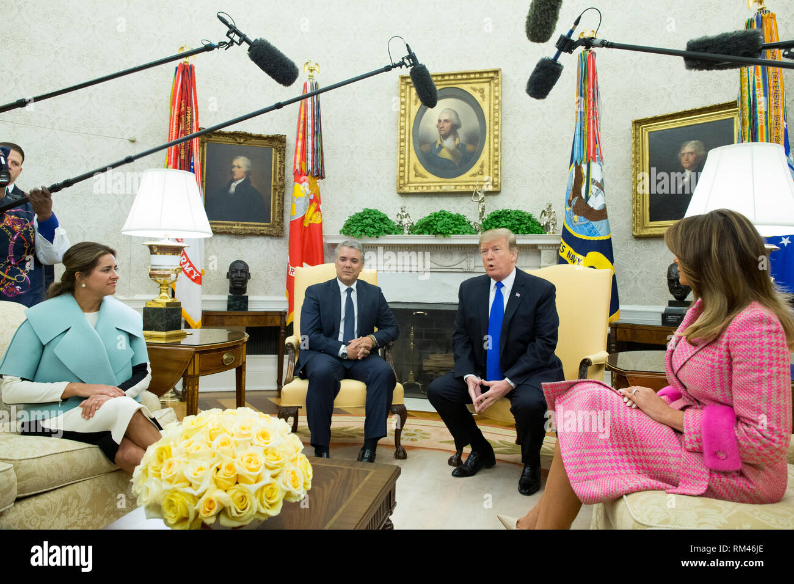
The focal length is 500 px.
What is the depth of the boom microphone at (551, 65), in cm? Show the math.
Opposite edges: (585, 9), (534, 98)
Real span across the line of sight ≈ 39.7 cm
Span in pixels = sqrt((585 - 534)^2 + (98 - 9)^2) = 103 px
Depth = focal length * real span / span in pixels = 500 * 39.7 / 103 = 192.7 cm
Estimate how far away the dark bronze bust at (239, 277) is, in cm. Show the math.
Opposite edges: (238, 259), (238, 295)
Real span across the line of sight ≈ 37.5 cm
Span in pixels = 295 - 259 = 36 px
Depth = focal length * real span / span in pixels = 500 * 37.5 / 36 = 520.8 cm
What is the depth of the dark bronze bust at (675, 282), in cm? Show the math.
Opposite edges: (667, 267), (685, 298)
Real span across the line of sight ≈ 30.2 cm
Span in pixels = sqrt((685 - 667)^2 + (298 - 267)^2) = 36 px
Depth = focal length * real span / span in pixels = 500 * 30.2 / 36 = 419.4 cm
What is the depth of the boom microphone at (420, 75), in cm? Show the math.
Opposite edges: (407, 43), (432, 108)
Real span across the line of sight ≈ 30.8 cm
Span in pixels = sqrt((432 - 407)^2 + (108 - 43)^2) = 70 px
Depth = focal length * real span / span in pixels = 500 * 30.8 / 70 = 220.0 cm
